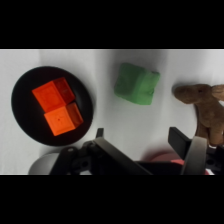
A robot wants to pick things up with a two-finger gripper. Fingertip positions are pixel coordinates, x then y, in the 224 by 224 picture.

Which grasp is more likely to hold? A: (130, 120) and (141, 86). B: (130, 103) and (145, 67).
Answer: B

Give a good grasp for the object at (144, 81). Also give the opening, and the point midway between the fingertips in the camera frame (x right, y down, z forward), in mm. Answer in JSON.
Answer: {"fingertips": [[131, 104], [143, 66]], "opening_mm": 90, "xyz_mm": [59, -65, 285]}

